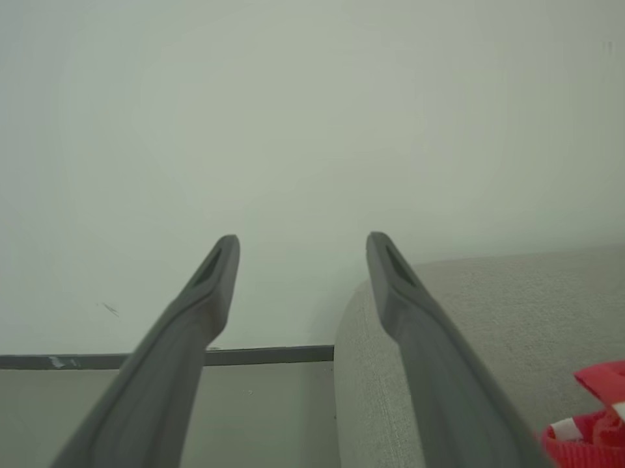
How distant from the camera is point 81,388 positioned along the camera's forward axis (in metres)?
0.656

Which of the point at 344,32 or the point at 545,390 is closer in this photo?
the point at 545,390

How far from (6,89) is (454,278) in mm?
630

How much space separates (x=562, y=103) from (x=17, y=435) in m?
1.091

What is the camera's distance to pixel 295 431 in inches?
21.81

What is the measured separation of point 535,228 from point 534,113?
0.179 meters

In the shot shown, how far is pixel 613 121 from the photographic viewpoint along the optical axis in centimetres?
44.1

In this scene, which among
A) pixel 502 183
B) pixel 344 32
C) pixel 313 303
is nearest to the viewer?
pixel 344 32

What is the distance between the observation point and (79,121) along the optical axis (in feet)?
1.407

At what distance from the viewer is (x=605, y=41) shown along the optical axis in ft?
1.301

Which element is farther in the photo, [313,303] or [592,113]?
[313,303]

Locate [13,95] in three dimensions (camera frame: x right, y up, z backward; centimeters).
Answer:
(-41.1, 19.2, -40.9)

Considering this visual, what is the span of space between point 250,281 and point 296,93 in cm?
31.4

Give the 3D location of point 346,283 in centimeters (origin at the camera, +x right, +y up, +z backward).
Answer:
(6.0, -8.8, -57.1)

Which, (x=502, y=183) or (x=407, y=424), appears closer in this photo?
(x=407, y=424)

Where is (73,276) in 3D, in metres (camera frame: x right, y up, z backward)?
(-0.446, -0.078, -0.556)

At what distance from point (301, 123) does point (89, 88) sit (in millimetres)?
285

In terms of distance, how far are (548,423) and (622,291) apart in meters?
0.173

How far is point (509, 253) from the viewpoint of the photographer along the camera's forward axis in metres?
0.541

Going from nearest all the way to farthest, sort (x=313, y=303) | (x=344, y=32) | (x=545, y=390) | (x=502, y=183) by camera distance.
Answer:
(x=545, y=390) → (x=344, y=32) → (x=502, y=183) → (x=313, y=303)

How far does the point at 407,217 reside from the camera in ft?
1.667

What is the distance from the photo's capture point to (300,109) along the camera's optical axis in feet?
1.415

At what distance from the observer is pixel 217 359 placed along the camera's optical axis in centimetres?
66.6
